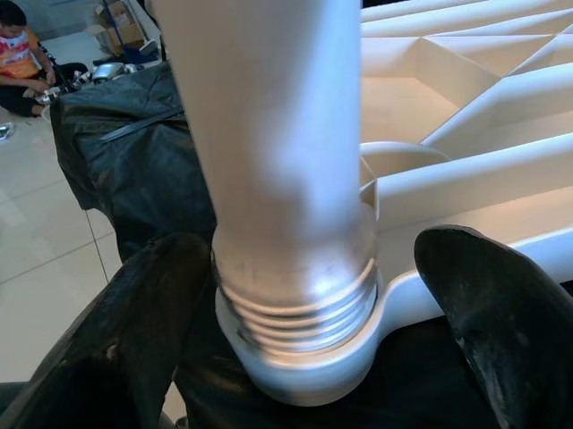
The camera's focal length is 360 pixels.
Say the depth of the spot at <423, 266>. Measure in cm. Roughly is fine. ~9 cm.
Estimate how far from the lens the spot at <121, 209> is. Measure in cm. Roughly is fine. ~22 cm.
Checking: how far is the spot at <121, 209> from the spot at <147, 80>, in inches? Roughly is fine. ~9 in.
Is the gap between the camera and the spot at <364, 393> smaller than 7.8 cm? No.
